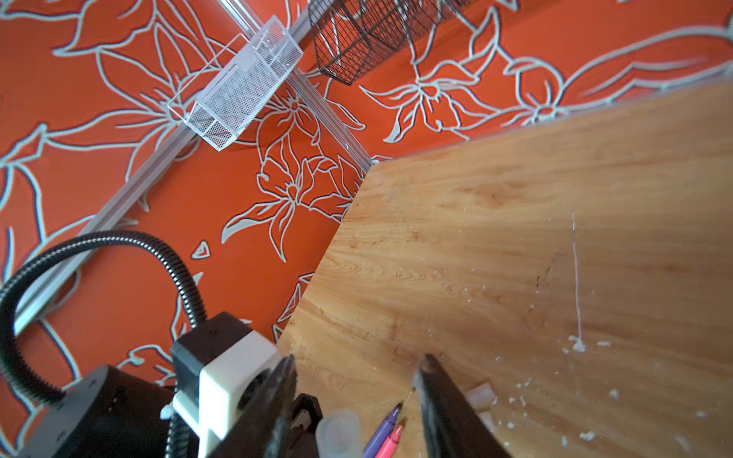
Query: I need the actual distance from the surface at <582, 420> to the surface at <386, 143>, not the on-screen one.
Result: 671mm
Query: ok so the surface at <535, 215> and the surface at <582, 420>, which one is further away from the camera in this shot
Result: the surface at <535, 215>
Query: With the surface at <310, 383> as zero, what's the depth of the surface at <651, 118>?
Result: -137mm
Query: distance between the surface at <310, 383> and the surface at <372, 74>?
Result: 646mm
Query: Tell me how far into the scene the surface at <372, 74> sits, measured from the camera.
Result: 615mm
